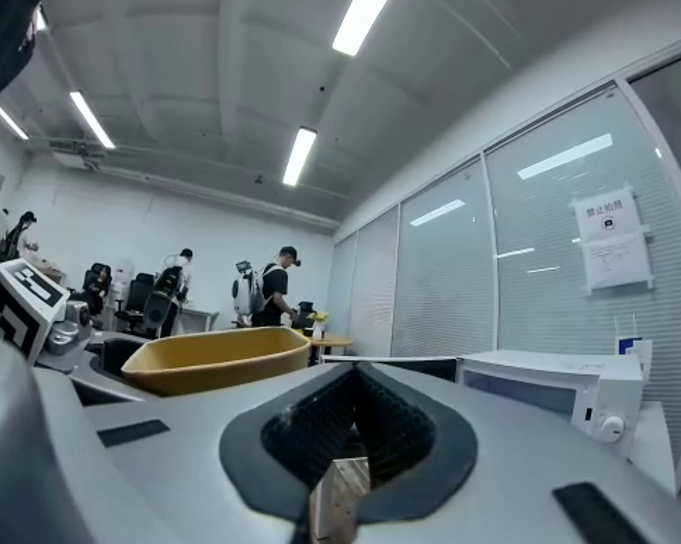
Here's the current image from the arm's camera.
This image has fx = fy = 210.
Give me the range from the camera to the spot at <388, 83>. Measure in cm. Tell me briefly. The scene depth at the spot at <388, 83> is 186 centimeters.
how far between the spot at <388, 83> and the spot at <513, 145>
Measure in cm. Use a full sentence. The spot at <388, 83> and the spot at <513, 145> sit about 166 centimeters from each other.
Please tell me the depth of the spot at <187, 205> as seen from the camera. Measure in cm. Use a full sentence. Measured from the camera, the spot at <187, 205> is 326 centimeters away.
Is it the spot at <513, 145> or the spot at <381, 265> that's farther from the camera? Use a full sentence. Given the spot at <513, 145> and the spot at <381, 265>, the farther one from the lens is the spot at <381, 265>.
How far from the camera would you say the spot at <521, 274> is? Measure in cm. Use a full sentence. The distance from the camera to the spot at <521, 274> is 96 centimeters.
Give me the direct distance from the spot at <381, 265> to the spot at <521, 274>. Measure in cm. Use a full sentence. Taking depth into account, the spot at <381, 265> and the spot at <521, 274> are 154 centimeters apart.
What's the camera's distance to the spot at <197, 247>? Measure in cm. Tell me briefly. The scene depth at the spot at <197, 247> is 327 centimeters.
